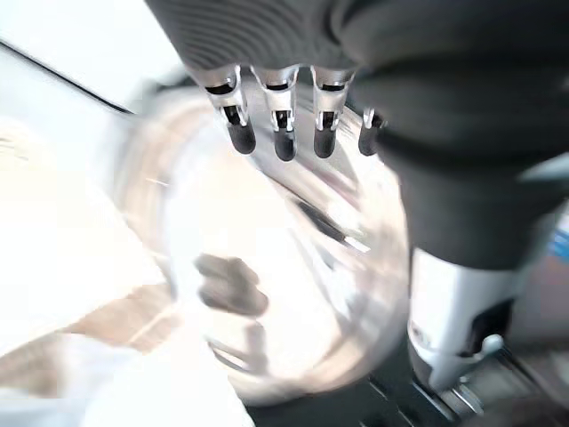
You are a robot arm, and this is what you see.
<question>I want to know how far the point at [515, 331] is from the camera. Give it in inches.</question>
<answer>8.7 in</answer>
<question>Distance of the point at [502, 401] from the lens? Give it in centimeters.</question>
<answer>16.5 cm</answer>
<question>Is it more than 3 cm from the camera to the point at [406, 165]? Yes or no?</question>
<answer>yes</answer>
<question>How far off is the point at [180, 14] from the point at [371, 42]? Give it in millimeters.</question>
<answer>46 mm</answer>
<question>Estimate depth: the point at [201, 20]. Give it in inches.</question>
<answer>2.5 in</answer>
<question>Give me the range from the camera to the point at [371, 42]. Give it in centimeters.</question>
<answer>5.0 cm</answer>
